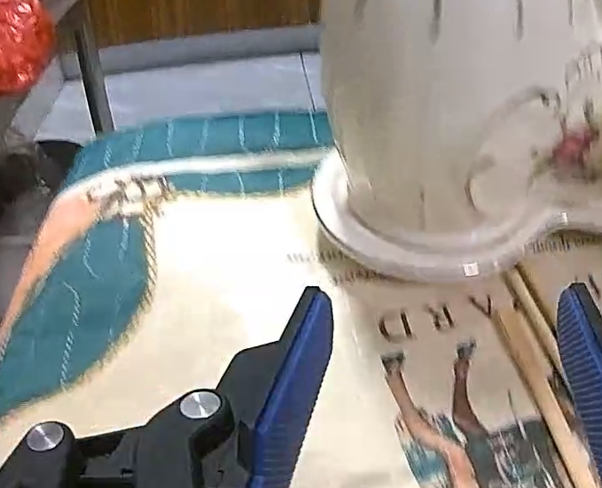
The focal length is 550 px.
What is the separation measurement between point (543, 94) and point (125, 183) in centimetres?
20.1

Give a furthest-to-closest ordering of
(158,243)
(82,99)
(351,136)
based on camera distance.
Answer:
1. (82,99)
2. (158,243)
3. (351,136)

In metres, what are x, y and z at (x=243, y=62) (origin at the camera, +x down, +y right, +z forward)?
(-0.538, -0.190, 1.594)

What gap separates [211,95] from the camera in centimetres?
144.9

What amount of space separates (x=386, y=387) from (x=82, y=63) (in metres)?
0.83

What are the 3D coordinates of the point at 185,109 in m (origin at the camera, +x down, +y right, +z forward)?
(-0.343, -0.316, 1.403)

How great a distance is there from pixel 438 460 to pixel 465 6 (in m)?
0.14

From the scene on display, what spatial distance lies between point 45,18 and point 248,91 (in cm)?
91.5

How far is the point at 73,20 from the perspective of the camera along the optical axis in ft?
2.33

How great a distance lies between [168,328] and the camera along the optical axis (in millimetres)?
209

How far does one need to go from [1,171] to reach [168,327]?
84.3 centimetres

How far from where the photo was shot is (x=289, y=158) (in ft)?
0.90

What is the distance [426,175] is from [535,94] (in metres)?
0.04

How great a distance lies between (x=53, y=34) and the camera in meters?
0.59

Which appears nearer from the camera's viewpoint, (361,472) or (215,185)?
(361,472)

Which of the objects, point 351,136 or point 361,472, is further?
point 351,136

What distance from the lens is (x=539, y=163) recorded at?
0.570 ft

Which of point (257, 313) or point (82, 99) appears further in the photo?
point (82, 99)

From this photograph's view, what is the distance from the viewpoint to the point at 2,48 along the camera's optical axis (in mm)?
483

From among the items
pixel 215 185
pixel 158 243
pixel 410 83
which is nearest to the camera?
pixel 410 83

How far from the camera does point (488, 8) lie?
0.435 ft

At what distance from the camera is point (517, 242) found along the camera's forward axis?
7.81 inches

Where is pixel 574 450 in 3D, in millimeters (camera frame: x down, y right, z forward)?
(71, 84, 154)
